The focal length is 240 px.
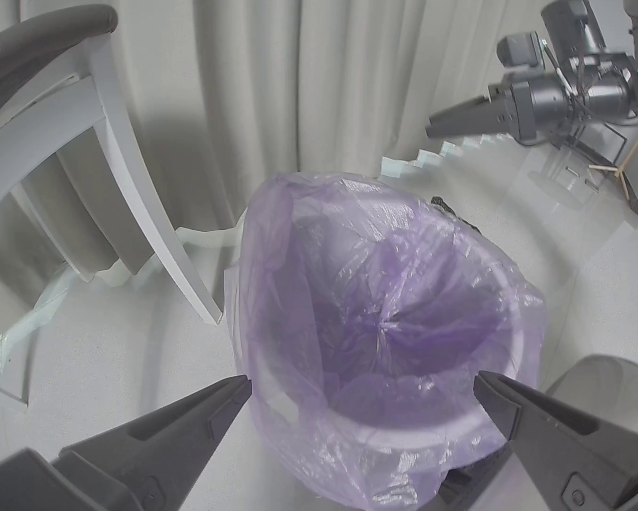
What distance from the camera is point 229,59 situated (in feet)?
1.138

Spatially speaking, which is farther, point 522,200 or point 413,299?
point 522,200

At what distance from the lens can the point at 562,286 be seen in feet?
1.470

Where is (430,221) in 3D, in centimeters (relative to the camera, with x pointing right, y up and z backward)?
(11.7, 3.7, -23.8)

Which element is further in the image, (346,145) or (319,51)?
(346,145)

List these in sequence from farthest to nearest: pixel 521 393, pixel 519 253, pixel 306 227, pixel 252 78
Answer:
pixel 519 253 > pixel 252 78 > pixel 306 227 > pixel 521 393

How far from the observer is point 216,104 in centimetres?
38.1

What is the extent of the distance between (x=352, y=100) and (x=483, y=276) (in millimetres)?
524

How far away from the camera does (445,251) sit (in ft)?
0.776

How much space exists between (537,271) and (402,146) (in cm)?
58.0

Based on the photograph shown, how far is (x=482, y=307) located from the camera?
0.193 meters

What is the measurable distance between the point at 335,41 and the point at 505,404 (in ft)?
1.839

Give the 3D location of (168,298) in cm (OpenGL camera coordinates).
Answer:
(-30.4, -8.4, -45.3)

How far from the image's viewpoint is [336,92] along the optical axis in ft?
1.532

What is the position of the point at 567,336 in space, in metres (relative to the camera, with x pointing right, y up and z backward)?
(0.550, -0.185, -0.358)

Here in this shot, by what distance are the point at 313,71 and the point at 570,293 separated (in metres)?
0.817

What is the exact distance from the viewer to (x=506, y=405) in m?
0.056

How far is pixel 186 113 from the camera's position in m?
0.356

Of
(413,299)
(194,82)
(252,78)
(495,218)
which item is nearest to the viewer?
(413,299)

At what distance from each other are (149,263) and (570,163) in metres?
2.312

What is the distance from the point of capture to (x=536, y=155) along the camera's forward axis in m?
1.093

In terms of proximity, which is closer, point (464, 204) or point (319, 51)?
point (319, 51)

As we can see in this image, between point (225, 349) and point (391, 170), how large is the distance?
29.59 inches
